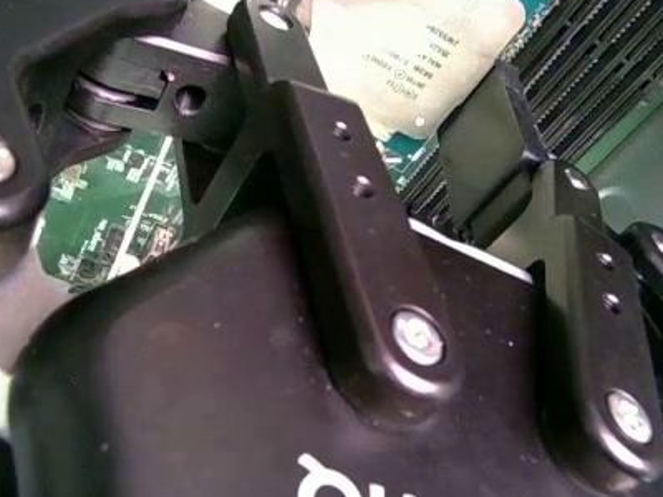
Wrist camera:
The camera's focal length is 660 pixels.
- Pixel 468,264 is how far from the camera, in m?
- Around 0.087 m.
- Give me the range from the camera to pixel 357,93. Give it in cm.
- Around 13.7 cm.
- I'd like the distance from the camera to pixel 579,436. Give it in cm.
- Around 6.7 cm.
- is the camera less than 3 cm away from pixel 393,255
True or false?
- False.
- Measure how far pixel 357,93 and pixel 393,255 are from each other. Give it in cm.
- Around 7.5 cm.
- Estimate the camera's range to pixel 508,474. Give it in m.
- Around 0.064 m.
